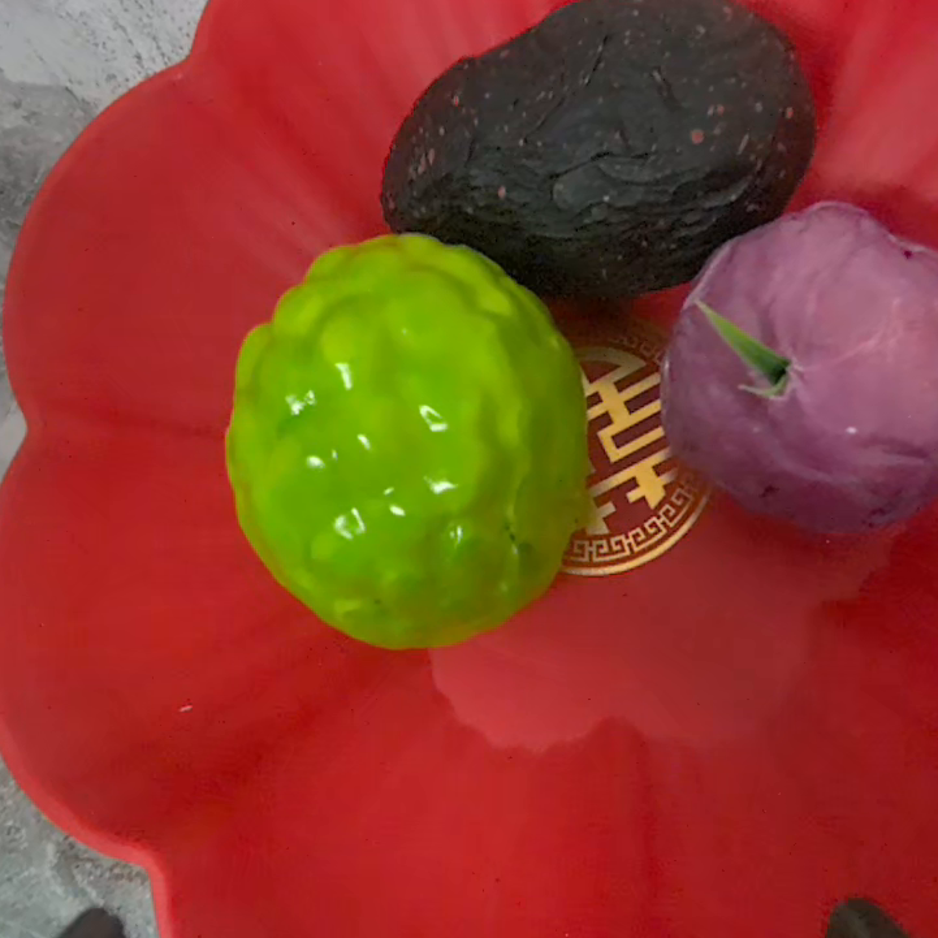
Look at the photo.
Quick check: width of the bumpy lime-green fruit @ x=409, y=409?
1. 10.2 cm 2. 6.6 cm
2.
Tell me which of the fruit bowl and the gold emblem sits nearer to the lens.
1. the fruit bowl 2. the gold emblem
1.
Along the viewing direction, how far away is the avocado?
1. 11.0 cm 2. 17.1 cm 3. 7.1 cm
2.
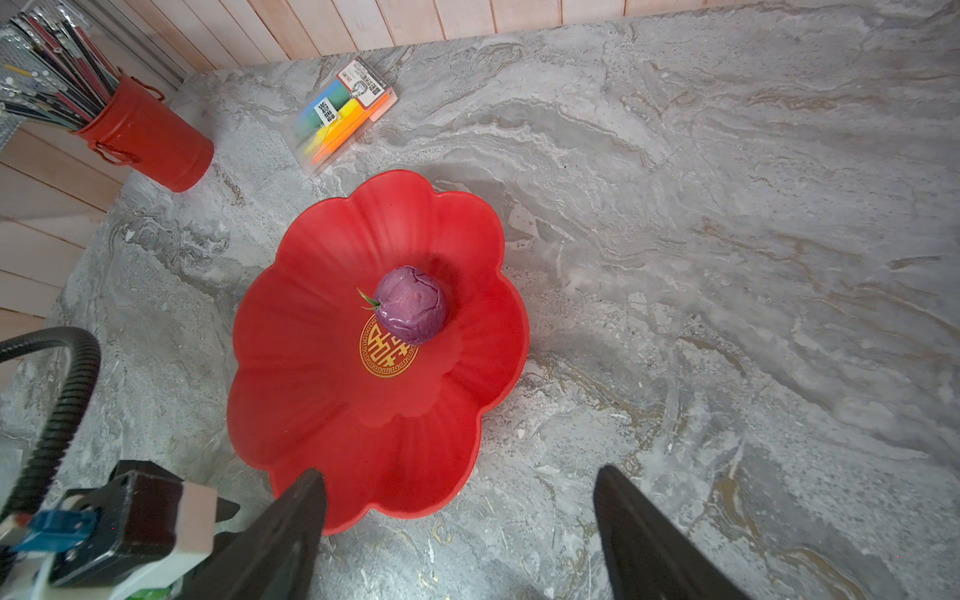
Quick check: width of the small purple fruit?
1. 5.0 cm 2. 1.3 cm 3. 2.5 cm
1.
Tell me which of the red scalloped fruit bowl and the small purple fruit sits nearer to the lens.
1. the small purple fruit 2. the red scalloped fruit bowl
1.
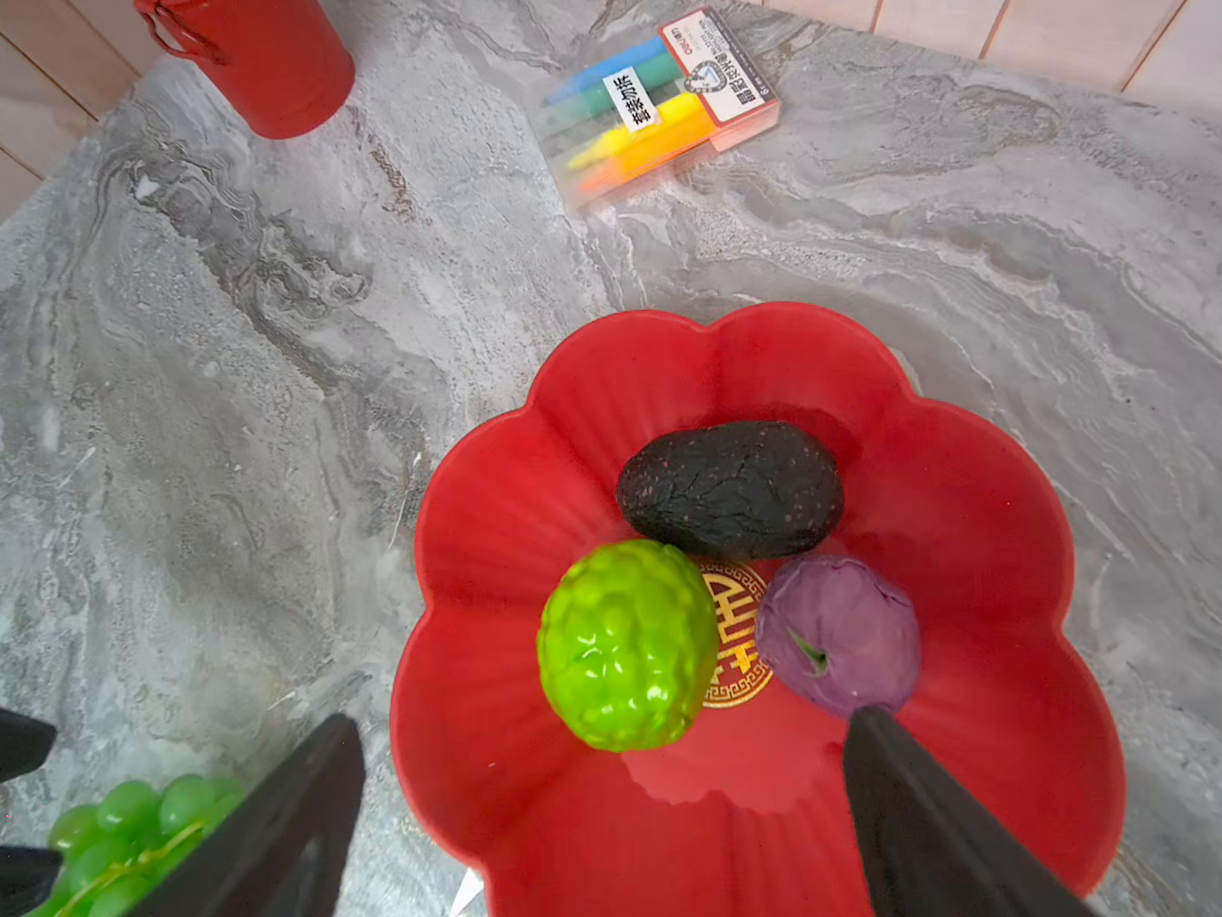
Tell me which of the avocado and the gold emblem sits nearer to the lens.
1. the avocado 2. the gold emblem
1.
